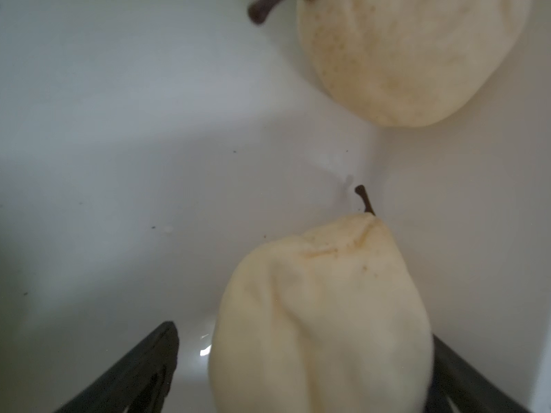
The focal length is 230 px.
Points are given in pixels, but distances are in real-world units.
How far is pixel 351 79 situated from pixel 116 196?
0.101 m

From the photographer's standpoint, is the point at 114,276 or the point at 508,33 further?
the point at 114,276

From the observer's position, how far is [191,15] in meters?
0.102

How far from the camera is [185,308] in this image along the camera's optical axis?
10.9cm

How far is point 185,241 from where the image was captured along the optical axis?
10.7cm

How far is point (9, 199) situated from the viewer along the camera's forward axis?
93mm

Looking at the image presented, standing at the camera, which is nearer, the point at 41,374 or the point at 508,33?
the point at 508,33

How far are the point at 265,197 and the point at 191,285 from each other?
2.02 inches

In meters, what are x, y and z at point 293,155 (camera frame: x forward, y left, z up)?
(0.116, -0.010, 0.024)

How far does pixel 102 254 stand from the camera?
10.1 cm

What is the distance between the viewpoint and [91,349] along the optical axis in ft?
0.334

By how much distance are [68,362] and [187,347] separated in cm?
4.7

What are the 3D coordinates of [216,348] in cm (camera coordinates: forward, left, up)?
(6.6, 1.7, -3.7)

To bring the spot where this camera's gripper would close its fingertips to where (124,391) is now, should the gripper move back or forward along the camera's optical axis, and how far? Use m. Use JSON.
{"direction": "back", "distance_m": 0.025}

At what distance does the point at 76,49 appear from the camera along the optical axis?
3.73 inches

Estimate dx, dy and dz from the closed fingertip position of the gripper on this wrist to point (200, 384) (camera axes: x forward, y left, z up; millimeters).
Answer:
(17, 40, -29)

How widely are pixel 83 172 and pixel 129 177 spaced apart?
0.055ft

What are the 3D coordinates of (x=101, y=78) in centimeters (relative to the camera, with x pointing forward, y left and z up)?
(9.7, 7.1, 4.9)

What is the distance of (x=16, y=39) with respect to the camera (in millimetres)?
91

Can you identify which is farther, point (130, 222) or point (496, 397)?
point (130, 222)

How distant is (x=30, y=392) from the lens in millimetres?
98

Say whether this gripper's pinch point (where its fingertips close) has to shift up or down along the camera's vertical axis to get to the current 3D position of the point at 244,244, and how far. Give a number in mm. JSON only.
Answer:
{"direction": "up", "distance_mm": 33}

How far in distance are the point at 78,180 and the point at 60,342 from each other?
0.063 m

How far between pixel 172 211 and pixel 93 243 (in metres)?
0.033

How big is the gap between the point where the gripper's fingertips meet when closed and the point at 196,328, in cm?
4.4
